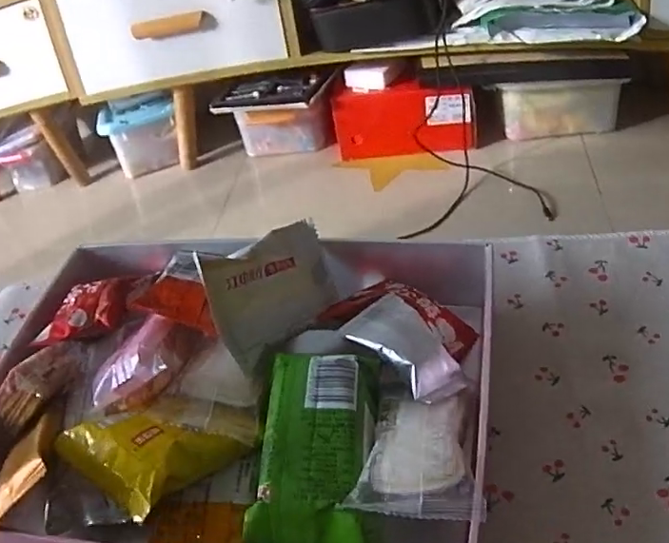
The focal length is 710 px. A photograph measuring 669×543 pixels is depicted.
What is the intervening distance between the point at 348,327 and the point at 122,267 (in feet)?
0.531

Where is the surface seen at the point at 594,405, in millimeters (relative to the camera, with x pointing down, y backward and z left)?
(63, -325, -126)

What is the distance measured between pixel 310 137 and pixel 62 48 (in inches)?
17.92

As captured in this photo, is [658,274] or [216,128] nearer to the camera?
[658,274]

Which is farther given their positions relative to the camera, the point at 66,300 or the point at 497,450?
the point at 66,300

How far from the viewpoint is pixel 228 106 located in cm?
113.9

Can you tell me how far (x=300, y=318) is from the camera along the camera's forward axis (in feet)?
1.173

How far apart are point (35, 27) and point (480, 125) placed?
0.768 m

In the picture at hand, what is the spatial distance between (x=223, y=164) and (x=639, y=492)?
1.071m

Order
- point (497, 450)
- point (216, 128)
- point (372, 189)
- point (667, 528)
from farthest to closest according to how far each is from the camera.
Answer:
1. point (216, 128)
2. point (372, 189)
3. point (497, 450)
4. point (667, 528)

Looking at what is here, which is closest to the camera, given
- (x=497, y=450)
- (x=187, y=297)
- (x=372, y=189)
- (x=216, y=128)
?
(x=497, y=450)

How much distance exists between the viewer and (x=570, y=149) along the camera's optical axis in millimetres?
1115

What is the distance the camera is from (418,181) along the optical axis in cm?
110.2

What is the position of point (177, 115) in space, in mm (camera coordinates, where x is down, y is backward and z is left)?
(-275, -1199, 273)

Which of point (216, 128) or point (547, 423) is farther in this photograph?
point (216, 128)

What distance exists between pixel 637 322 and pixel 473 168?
72.7cm

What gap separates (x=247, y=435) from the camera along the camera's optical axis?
0.303 metres

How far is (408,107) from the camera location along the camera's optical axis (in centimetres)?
111.0

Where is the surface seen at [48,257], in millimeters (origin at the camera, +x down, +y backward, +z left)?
(-39, -1143, 486)

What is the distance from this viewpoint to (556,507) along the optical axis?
11.24 inches

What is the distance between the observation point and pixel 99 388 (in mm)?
322

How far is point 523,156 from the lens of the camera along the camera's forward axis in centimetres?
111.8
